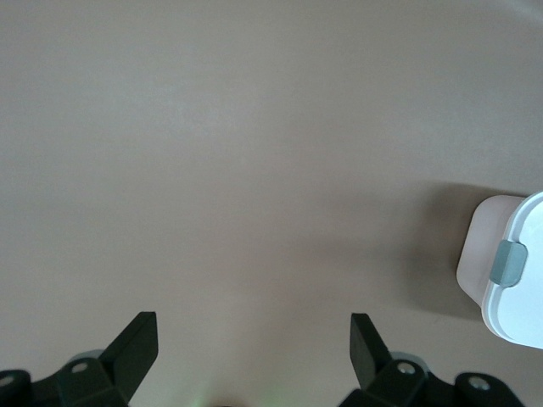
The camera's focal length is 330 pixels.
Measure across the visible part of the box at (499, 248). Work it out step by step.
Actual size: about 22.0 cm
Opposite edges: (499, 196), (499, 335)
Size in the image = 335 - 196 = 139 px
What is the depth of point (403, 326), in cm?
65.0
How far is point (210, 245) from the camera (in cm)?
62.9
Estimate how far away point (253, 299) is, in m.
0.646
